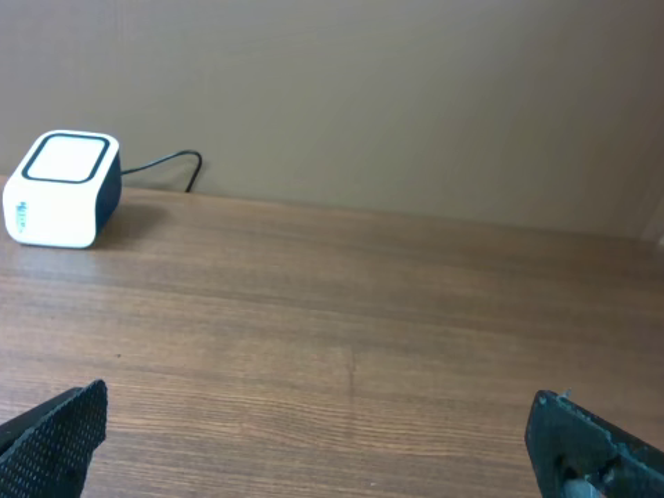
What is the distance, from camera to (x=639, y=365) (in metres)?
0.416

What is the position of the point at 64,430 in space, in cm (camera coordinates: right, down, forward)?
(-5.0, 3.4, 8.1)

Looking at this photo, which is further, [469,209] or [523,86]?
[469,209]

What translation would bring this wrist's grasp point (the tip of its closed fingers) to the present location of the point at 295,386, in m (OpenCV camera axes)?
(-0.023, 0.068, 0.237)

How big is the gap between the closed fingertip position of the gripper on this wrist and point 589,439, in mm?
51

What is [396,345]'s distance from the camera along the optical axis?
39.2 centimetres

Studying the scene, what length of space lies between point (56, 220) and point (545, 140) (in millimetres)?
595

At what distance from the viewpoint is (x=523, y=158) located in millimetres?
614

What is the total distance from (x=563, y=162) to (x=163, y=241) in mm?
528

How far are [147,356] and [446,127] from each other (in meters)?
0.453

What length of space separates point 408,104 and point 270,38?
0.618 feet

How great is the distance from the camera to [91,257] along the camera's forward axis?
44.3 centimetres

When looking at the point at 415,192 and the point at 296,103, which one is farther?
the point at 415,192

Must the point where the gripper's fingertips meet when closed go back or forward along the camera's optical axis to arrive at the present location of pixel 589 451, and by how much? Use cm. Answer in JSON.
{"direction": "back", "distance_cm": 1.9}

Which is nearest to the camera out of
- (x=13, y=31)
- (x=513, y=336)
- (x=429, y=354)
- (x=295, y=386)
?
(x=295, y=386)

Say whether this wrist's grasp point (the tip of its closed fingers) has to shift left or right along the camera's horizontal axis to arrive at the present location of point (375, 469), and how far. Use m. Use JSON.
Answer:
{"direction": "right", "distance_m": 0.031}

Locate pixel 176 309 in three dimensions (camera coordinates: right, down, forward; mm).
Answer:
(-138, 53, 391)

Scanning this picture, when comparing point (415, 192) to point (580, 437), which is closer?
point (580, 437)

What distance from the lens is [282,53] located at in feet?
1.759

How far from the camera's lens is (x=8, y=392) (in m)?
0.288

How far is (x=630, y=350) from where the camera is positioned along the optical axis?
433 mm

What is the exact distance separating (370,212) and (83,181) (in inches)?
14.13

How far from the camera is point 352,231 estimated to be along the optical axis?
0.573 metres

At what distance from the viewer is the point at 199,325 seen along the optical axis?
37.7 centimetres

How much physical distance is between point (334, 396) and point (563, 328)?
0.851 ft

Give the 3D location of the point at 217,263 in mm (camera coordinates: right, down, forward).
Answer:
(-119, 15, 464)

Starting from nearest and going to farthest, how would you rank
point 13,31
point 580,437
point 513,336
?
point 580,437, point 513,336, point 13,31
